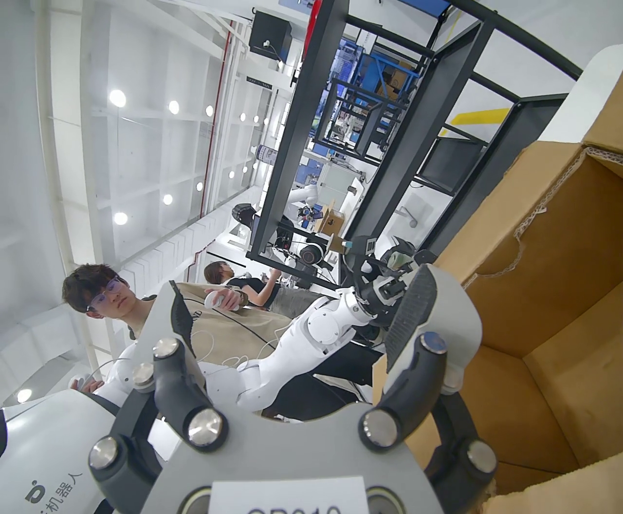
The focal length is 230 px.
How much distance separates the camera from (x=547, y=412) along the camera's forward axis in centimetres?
23.8

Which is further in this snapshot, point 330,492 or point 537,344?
point 537,344

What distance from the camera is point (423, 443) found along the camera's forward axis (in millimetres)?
216

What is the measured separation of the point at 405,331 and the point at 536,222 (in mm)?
224

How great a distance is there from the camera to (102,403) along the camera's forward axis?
1.167 feet

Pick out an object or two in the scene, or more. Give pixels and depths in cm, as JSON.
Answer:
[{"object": "box wall", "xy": [536, 292], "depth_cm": 24.0}]

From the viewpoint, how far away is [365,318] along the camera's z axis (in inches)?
17.72

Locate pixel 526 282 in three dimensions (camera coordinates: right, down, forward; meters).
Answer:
(0.238, 0.031, 0.236)

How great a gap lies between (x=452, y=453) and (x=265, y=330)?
862 millimetres

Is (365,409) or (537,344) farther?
(537,344)

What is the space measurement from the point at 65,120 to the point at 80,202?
118.5 cm

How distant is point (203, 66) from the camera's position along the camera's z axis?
171.77 inches

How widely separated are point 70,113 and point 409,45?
4.56 meters

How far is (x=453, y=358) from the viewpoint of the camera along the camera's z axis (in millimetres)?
75

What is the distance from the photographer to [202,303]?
898mm

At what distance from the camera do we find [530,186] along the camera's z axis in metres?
0.21

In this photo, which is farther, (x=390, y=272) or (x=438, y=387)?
(x=390, y=272)

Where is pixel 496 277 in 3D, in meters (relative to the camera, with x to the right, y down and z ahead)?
(0.205, 0.027, 0.241)
